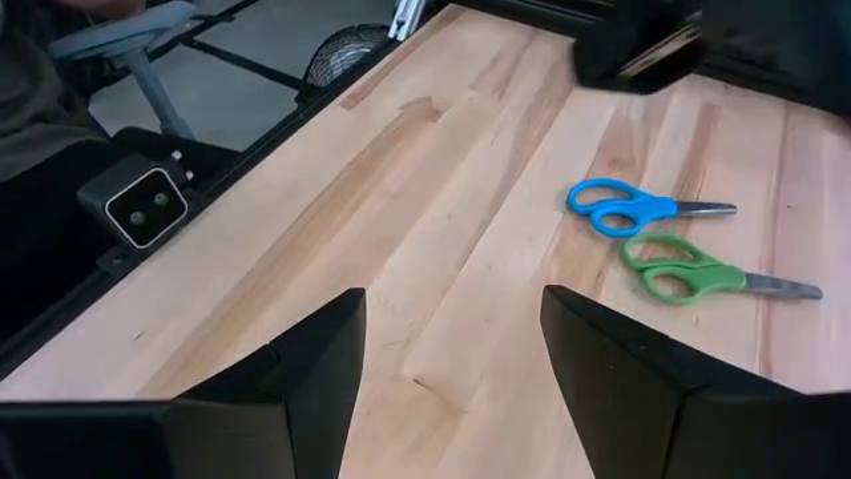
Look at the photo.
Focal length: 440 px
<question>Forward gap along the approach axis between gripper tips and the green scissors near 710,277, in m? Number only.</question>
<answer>0.159</answer>
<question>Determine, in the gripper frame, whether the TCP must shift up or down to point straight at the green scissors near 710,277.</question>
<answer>down</answer>
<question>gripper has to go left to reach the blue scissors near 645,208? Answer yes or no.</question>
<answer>No.</answer>
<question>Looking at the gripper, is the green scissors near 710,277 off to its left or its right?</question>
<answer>right</answer>
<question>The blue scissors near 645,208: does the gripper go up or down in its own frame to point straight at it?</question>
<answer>down</answer>
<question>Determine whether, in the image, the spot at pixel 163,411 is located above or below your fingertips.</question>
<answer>Below.</answer>
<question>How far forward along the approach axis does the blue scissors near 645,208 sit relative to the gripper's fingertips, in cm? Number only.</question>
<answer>20.9</answer>
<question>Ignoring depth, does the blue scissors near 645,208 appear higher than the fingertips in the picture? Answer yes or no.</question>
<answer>Yes.</answer>
